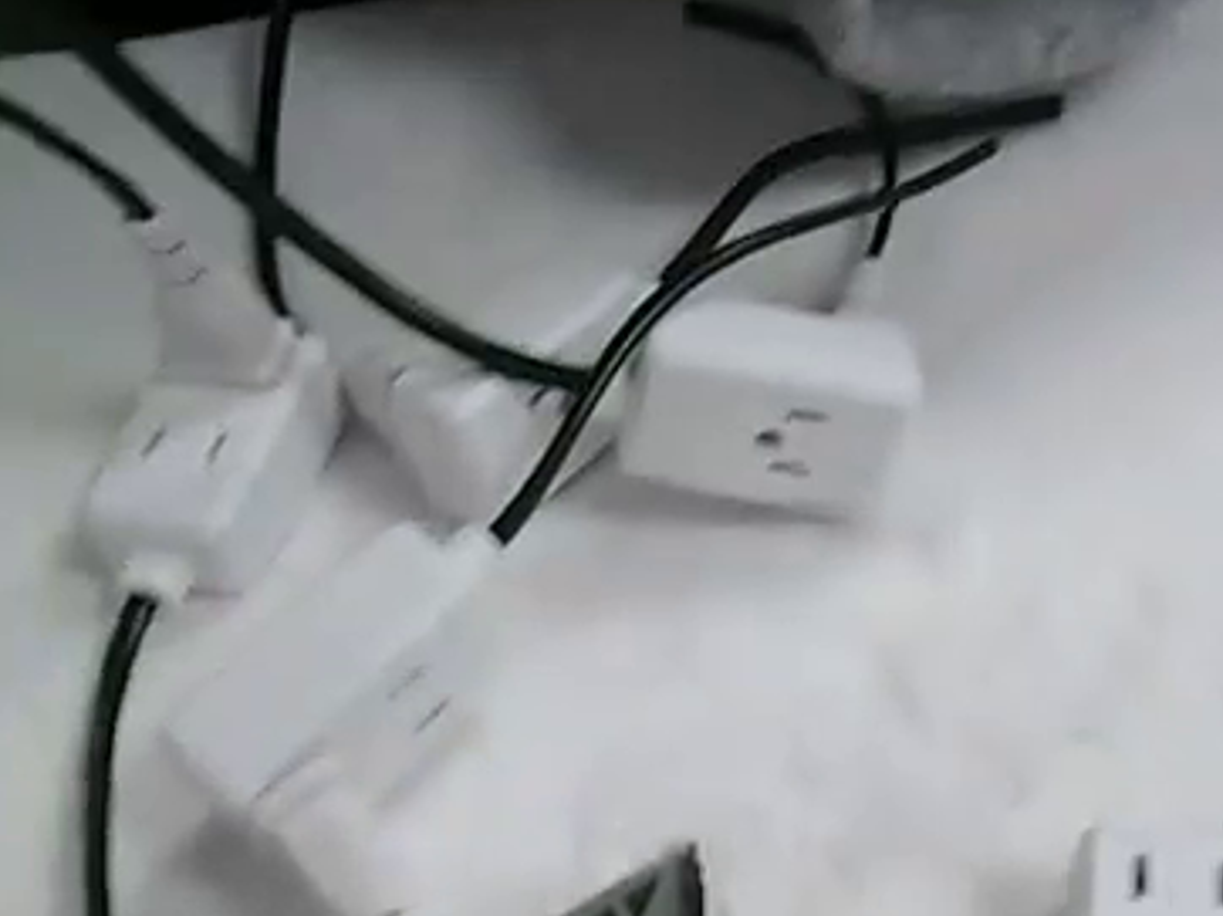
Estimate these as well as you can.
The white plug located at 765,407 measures 48 mm across.
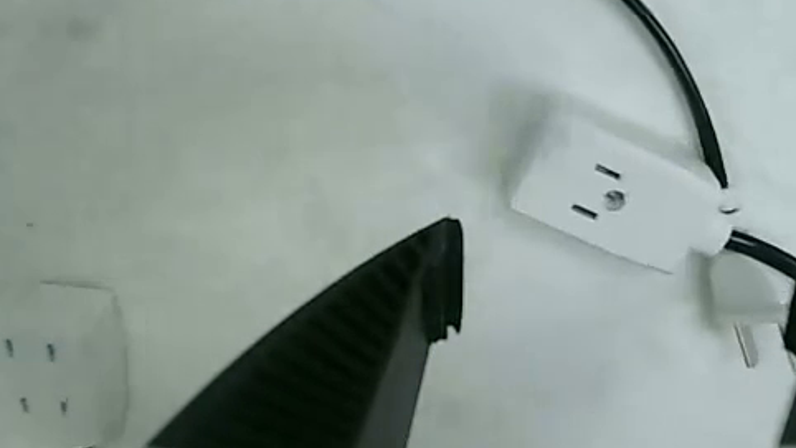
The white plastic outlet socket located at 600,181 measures 31 mm across.
